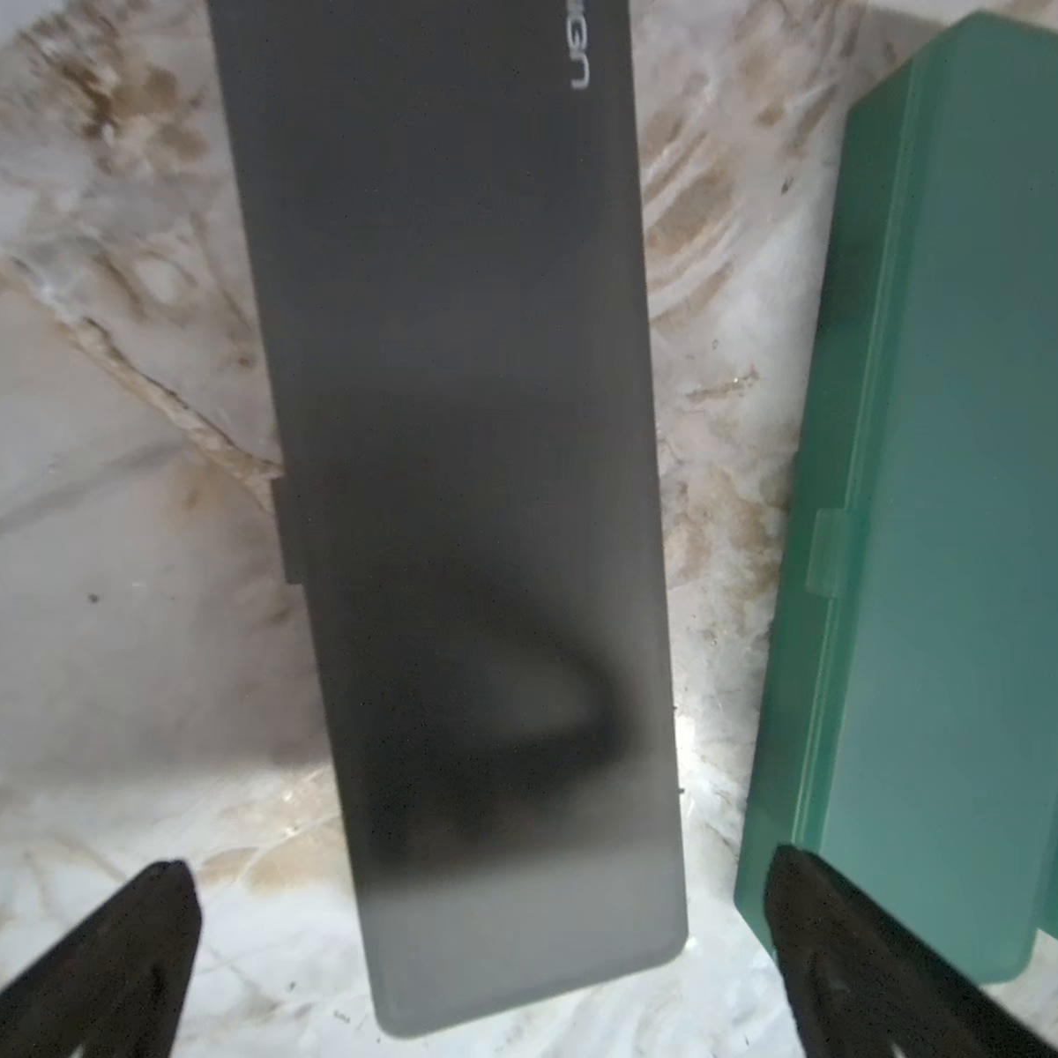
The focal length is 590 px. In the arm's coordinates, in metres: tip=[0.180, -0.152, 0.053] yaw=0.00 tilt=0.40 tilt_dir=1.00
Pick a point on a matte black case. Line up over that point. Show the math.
Matte black case: at (435, 152)
Spot straight below the gripper: (462, 820)
Error right in the image: about -0.002 m
Error up in the image: about 0.110 m
Image right, in the arm's axes = (cos(yaw), sin(yaw)) = (cos(0.00), sin(0.00)) = (1.000, 0.000)
Image up, in the arm's axes = (-sin(yaw), cos(yaw)) = (0.000, 1.000)
Move = error right * image right + error up * image up = -0.002 * (1.000, 0.000) + 0.110 * (0.000, 1.000) = (-0.002, 0.110) m
Goal = tip + move = (0.180, -0.152) + (-0.002, 0.110) = (0.178, -0.042) m
Length of the move = sqrt((-0.002)^2 + 0.110^2) = 0.110 m
Lined up before moving (within 0.02 m)? 0.110 >= 0.02, so no
